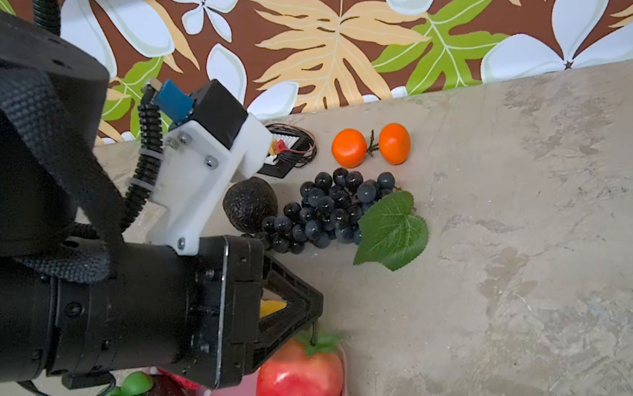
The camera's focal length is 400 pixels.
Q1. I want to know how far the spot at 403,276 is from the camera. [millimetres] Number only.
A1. 369

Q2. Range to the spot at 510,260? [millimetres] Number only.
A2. 347

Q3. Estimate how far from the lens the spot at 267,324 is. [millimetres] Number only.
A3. 244

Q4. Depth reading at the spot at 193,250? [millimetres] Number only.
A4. 198

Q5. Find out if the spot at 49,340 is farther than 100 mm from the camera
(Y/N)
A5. Y

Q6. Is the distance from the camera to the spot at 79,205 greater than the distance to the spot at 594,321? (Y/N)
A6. N

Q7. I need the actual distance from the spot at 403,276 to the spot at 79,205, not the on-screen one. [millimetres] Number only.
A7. 289

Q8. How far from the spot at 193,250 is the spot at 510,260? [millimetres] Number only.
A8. 279

